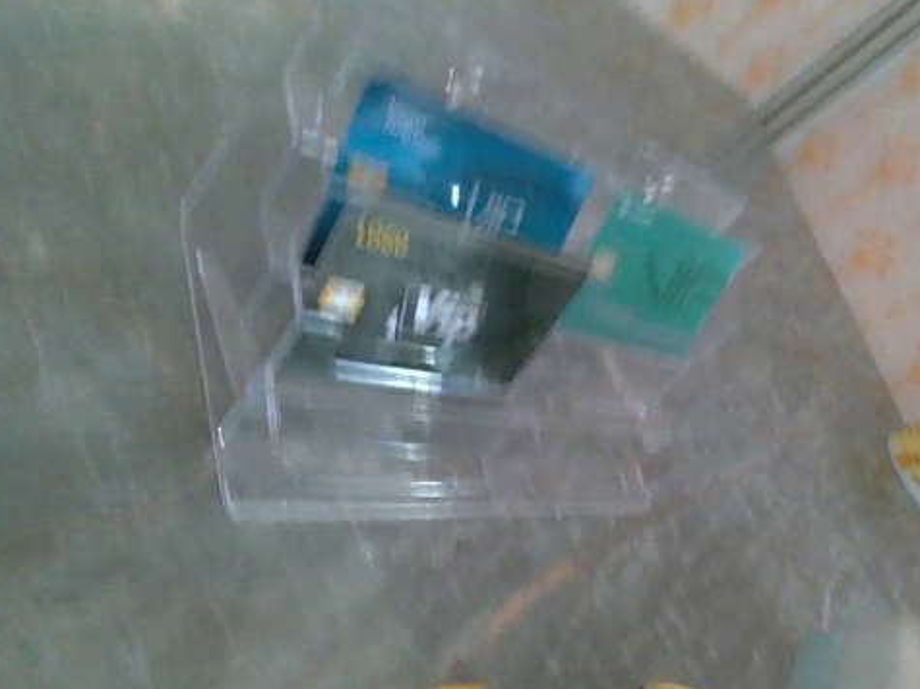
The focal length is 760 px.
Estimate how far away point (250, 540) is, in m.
0.208
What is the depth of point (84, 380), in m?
0.195
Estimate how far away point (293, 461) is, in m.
0.228
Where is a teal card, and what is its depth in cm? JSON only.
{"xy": [663, 269], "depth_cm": 28.9}
